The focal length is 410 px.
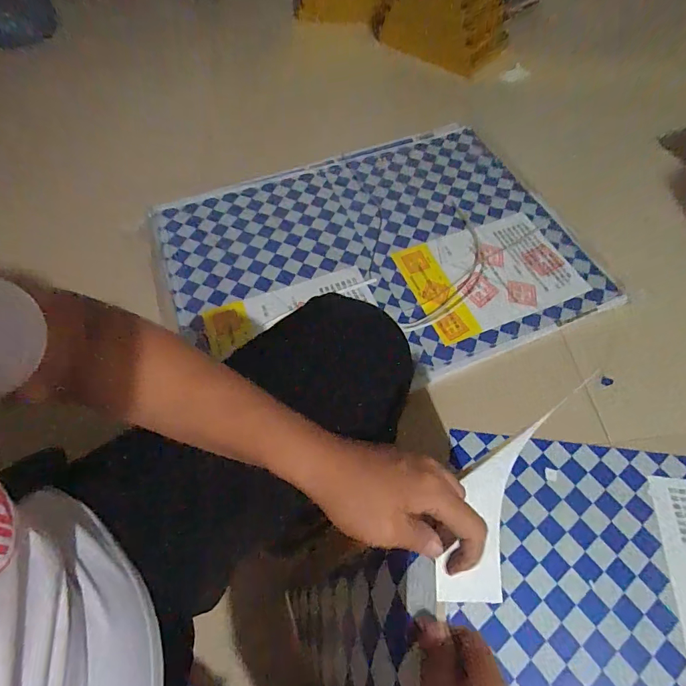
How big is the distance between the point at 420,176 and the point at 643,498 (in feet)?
2.909

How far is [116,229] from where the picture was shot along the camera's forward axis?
40.15 inches

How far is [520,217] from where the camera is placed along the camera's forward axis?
1.037 metres

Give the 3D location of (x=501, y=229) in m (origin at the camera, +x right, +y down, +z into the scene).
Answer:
(0.391, -0.279, 1.020)

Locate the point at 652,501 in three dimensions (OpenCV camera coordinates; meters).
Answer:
(0.542, 0.278, 0.726)

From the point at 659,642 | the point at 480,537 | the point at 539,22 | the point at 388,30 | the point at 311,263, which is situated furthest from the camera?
the point at 539,22

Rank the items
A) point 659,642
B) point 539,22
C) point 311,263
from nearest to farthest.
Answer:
point 659,642 < point 311,263 < point 539,22

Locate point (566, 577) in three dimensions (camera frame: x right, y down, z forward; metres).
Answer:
(0.359, 0.377, 0.666)

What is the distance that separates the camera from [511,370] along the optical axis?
0.844 metres

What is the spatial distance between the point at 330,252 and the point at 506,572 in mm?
737

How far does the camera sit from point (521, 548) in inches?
27.09

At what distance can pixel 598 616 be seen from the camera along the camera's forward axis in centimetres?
64.0

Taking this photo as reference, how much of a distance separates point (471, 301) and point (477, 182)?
1.351 ft

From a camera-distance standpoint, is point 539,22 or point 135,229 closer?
point 135,229

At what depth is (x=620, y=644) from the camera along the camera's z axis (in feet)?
2.047

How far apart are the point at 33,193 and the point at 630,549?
4.682 feet

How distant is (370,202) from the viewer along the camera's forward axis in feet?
3.568

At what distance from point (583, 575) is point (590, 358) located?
1.319ft

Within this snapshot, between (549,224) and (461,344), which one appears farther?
(549,224)

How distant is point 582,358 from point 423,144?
29.05 inches

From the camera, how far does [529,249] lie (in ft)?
3.227

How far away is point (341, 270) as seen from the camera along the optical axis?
3.182 feet

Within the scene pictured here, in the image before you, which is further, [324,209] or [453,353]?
[324,209]
